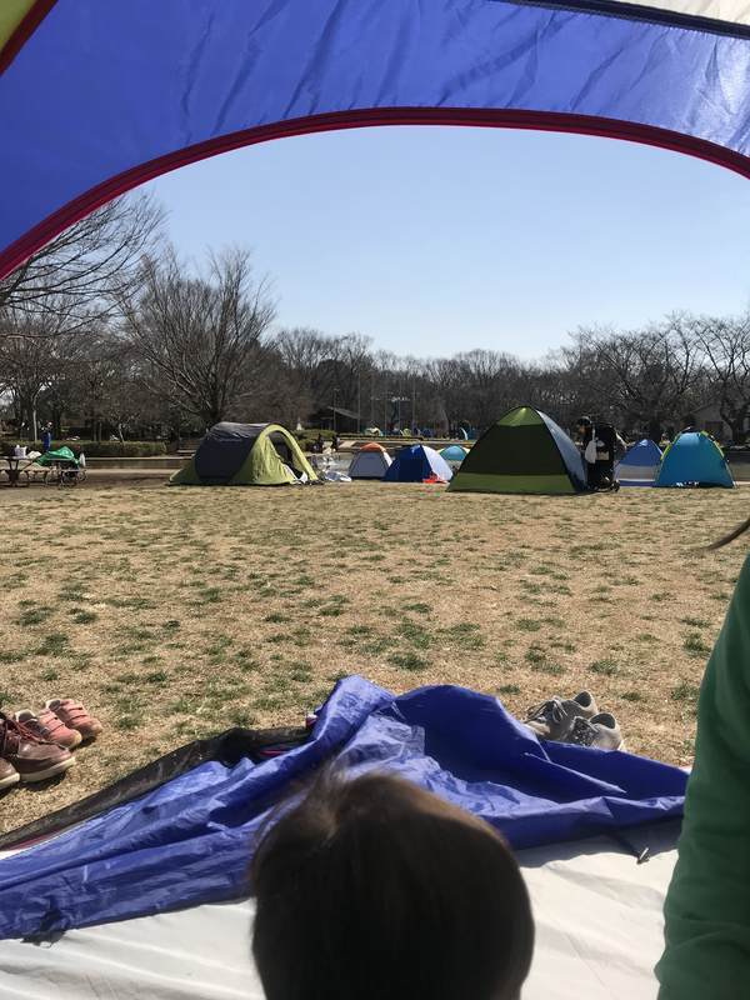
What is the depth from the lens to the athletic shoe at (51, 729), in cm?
336.1
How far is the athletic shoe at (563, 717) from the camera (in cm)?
330.5
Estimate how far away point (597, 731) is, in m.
3.168
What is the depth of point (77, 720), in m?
3.516
